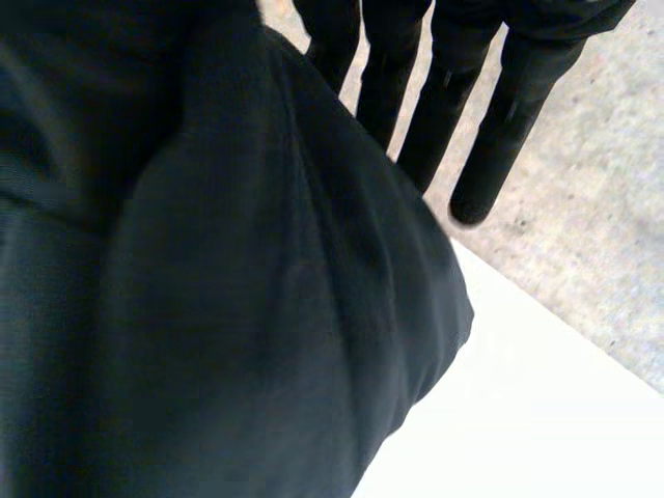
the camera and point <620, 167> more than 200mm apart? Answer in JSON. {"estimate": true}
the camera and point <566, 301> more than 300mm apart? Answer in JSON. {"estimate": true}
the camera and point <517, 276> more than 1000mm apart? Answer in JSON. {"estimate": false}
the camera and point <474, 110> more than 1000mm apart? Answer in JSON. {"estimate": false}
